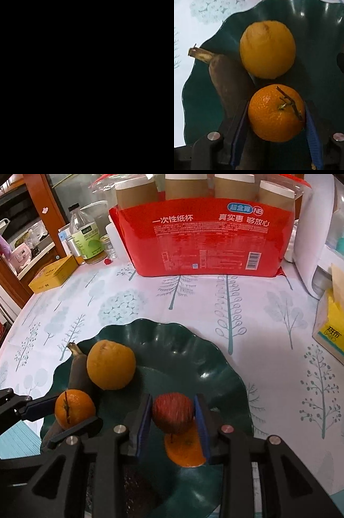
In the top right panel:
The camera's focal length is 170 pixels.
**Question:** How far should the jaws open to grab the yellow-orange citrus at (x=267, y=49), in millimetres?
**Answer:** Around 50 millimetres, I'd say.

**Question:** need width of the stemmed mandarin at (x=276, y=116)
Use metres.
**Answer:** Maybe 0.036 metres.

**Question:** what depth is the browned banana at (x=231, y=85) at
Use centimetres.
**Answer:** Close to 13.9 centimetres.

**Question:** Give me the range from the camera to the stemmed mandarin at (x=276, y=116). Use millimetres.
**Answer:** Estimated at 95 millimetres.

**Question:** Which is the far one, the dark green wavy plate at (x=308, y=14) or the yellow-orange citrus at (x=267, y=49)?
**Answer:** Farther: the dark green wavy plate

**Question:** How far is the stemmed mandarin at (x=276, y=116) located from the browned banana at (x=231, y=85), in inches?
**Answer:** approx 2.4 inches

